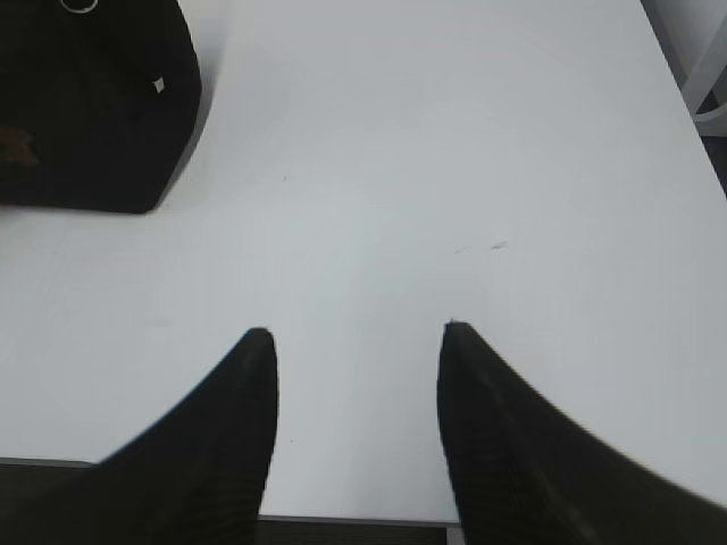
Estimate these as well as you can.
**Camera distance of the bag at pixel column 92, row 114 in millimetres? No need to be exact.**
390 mm

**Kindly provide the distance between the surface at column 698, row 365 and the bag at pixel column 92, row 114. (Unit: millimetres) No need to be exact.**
434 mm

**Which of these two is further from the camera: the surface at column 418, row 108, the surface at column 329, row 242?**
The surface at column 418, row 108

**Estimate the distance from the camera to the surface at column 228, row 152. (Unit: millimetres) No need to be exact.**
468 mm

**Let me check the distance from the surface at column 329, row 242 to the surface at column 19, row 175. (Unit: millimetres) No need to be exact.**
239 mm

